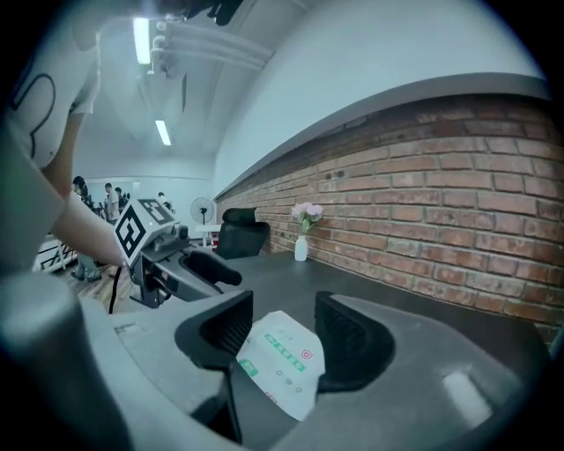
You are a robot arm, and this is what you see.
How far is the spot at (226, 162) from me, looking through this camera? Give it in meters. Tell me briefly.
Maybe 2.3 meters.

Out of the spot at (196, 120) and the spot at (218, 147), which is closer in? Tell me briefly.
The spot at (196, 120) is nearer.

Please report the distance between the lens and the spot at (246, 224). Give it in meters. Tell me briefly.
Approximately 1.2 meters.

